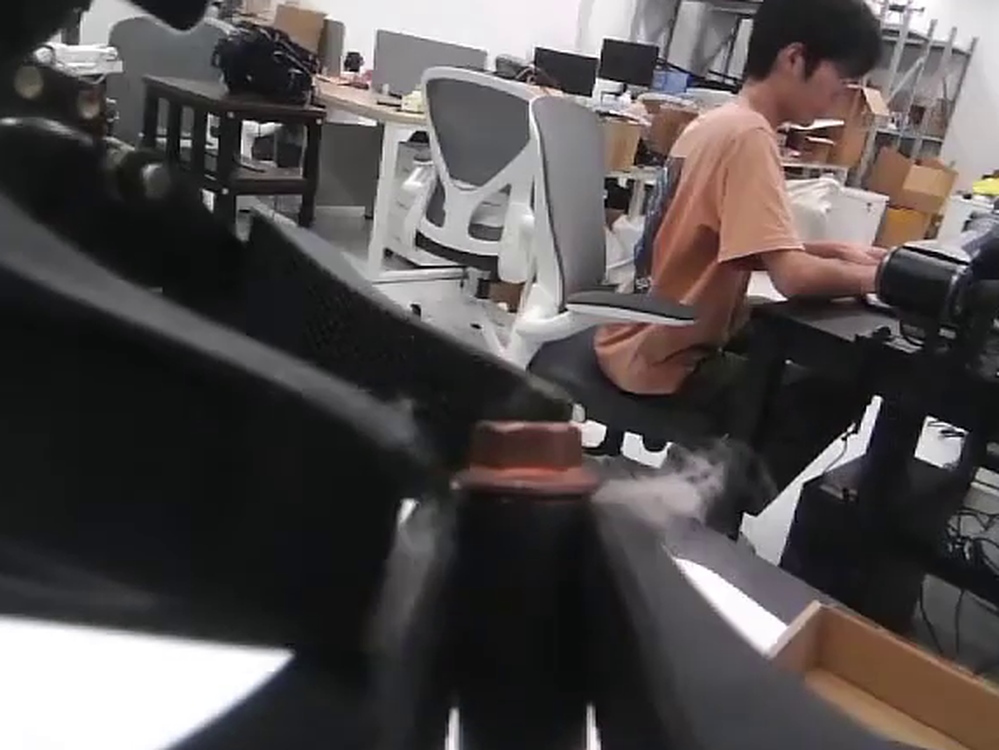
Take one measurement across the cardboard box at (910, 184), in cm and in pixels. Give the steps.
True size: about 30.1 cm
Edges: (905, 206), (917, 162)
Apparent size = sqrt((917 - 905)^2 + (206 - 162)^2) = 46 px
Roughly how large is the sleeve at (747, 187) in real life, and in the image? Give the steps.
True size: about 21.8 cm
Edges: (738, 139), (761, 254)
Apparent size = sqrt((761 - 738)^2 + (254 - 139)^2) = 117 px
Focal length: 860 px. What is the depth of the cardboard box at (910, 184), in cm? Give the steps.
Depth = focal length * true size / apparent size = 860 * 30.1 / 46 = 562.7 cm
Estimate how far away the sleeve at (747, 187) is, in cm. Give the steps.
Depth = focal length * true size / apparent size = 860 * 21.8 / 117 = 160.2 cm
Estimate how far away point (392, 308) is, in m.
0.17
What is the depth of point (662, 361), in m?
1.74
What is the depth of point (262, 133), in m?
2.59
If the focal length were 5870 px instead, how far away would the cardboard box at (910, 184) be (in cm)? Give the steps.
Depth = focal length * true size / apparent size = 5870 * 30.1 / 46 = 3841.0 cm
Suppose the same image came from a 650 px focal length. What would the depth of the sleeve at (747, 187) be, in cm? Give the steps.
Depth = focal length * true size / apparent size = 650 * 21.8 / 117 = 121.1 cm
